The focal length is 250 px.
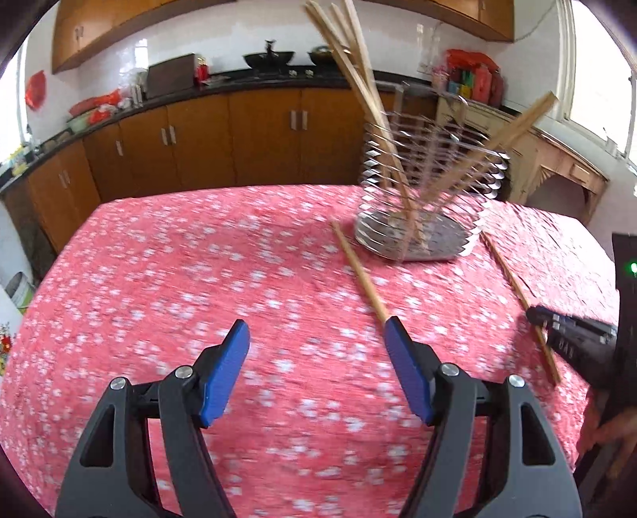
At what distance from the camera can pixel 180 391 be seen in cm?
6.1

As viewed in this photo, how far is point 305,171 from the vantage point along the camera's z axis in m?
1.374

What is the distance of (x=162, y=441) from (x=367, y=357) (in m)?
0.161

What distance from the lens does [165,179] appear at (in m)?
1.279

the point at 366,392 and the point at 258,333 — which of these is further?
the point at 258,333

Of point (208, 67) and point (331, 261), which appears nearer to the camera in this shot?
point (331, 261)

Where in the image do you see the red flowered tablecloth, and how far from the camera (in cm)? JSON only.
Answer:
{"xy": [199, 279], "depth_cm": 21.4}

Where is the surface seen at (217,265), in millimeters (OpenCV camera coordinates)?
(-99, 7, 229)

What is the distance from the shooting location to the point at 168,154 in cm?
116.5

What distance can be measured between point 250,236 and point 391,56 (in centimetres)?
190.2

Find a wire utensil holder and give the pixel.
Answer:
(430, 191)

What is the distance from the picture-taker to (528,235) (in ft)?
1.005

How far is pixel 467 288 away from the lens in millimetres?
217

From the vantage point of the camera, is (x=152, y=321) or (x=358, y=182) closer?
(x=152, y=321)

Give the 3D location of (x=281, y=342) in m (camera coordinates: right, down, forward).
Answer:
(-0.027, 0.061, 0.173)

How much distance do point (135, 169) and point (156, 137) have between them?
0.951 feet

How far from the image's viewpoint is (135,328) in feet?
0.546

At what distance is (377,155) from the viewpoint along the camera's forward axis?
0.202 meters

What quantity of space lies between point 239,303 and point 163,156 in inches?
57.21
